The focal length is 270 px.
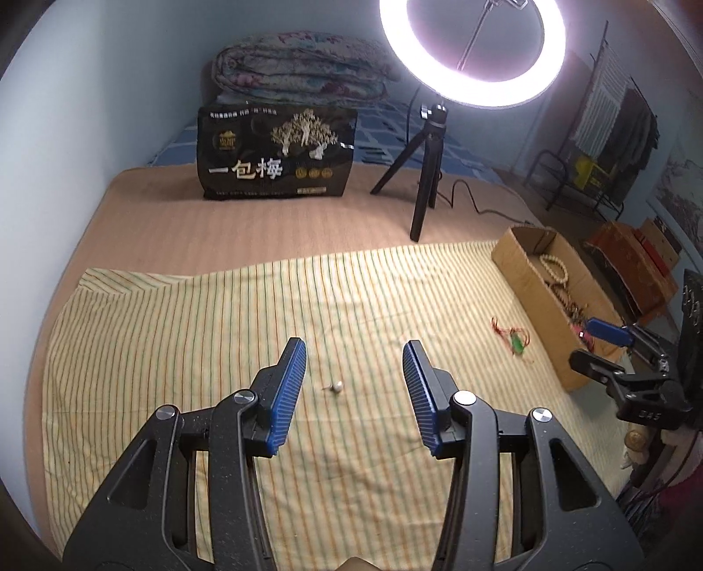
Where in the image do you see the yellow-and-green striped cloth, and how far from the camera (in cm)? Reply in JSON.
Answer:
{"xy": [220, 325], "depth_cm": 24.0}

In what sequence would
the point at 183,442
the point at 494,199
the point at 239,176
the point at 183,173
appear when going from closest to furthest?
the point at 183,442 → the point at 239,176 → the point at 183,173 → the point at 494,199

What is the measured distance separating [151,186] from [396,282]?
44.3 centimetres

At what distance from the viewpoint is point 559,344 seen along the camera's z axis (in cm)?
26.5

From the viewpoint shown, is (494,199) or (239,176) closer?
(239,176)

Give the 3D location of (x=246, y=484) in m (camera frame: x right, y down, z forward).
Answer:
(-0.024, 0.048, 0.045)

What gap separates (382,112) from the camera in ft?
3.303

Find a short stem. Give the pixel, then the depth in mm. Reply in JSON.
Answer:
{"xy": [337, 387], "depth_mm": 224}

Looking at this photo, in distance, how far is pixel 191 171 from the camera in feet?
1.351

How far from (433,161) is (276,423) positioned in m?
0.376

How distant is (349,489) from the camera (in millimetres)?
167

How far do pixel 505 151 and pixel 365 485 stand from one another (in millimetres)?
2302

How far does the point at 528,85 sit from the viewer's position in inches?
9.47

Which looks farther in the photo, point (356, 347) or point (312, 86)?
point (312, 86)

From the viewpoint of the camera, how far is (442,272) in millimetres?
351

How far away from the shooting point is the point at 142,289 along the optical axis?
239mm

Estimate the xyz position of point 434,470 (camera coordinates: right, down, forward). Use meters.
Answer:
(0.072, 0.169, 0.184)

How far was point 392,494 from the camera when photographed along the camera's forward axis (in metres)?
0.167

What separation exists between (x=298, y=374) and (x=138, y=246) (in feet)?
1.071
